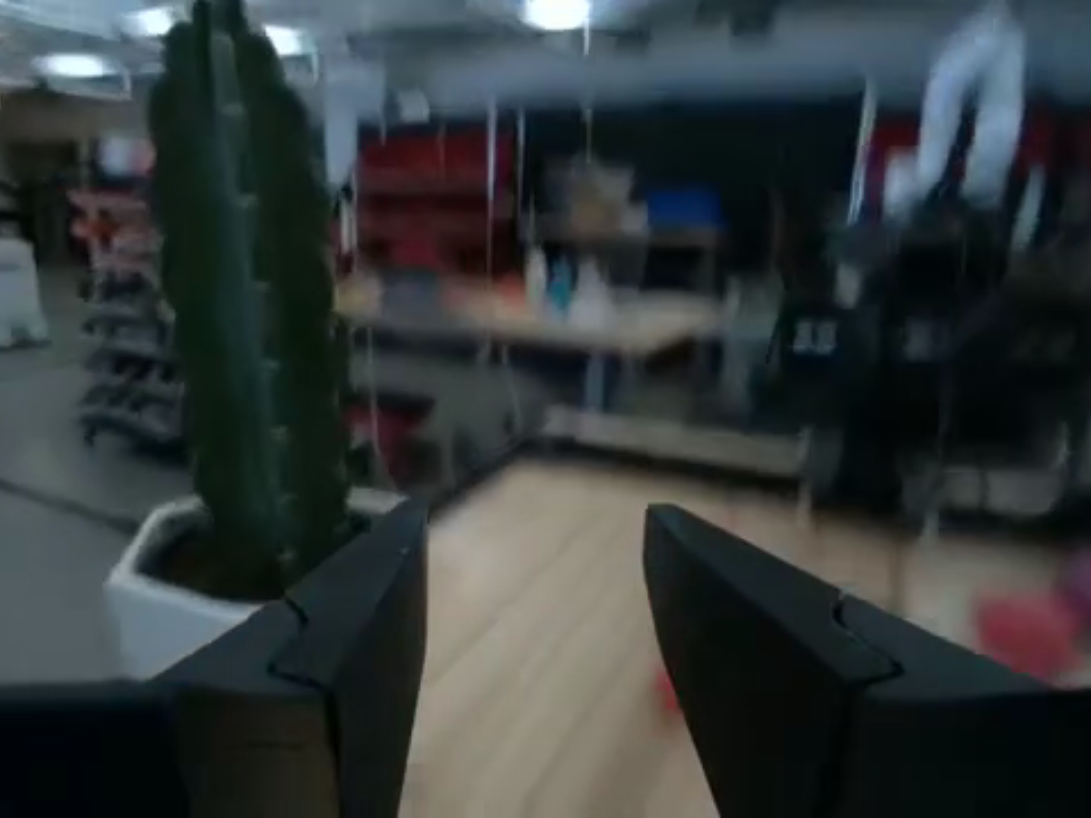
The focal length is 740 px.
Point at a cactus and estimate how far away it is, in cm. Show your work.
Pixel: (242, 203)
Edge pixels: (174, 306), (330, 288)
Size in the image = √((330 − 174)² + (306 − 288)²) = 157 px
Actual size ≈ 6.1 cm
Depth = focal length × actual size ÷ size in the image = 740 × 6.1 ÷ 157 = 28.8 cm
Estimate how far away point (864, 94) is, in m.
2.99
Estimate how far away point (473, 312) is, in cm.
241.5
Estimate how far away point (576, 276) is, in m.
2.53
